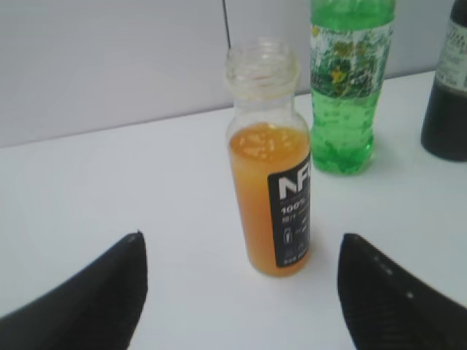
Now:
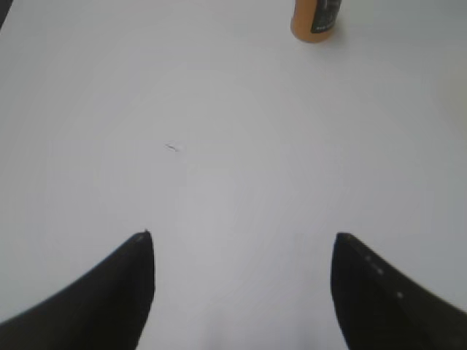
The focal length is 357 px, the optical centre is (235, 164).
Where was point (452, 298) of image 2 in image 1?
out of view
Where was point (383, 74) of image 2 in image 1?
hidden
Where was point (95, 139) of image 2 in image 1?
out of view
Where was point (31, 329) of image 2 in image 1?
on the gripper
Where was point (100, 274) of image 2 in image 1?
on the gripper
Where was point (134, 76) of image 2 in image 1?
out of view
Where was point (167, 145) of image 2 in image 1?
out of view
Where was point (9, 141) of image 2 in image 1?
out of view
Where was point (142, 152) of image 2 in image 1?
out of view
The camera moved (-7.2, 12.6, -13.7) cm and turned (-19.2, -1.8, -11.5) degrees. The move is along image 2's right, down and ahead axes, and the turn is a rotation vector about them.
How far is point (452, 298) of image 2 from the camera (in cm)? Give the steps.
In image 1: out of view, so can't triangulate
Estimated depth ≈ 30.6 cm
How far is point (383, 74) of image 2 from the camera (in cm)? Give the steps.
In image 1: hidden, so can't triangulate
Estimated depth ≈ 41.8 cm
